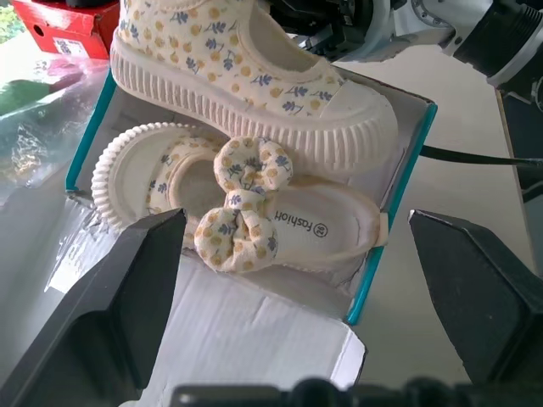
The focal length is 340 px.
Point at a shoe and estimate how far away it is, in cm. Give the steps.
Pixel: (214, 61)
Opposite edges: (229, 136), (280, 28)
Size in the image = sqrt((280 - 229)**2 + (136 - 28)**2) = 119 px
True size ~ 6.1 cm
Depth = focal length * true size / size in the image = 340 * 6.1 / 119 = 17.4 cm
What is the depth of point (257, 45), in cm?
16.6
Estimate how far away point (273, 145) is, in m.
0.165
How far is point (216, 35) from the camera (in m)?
0.160
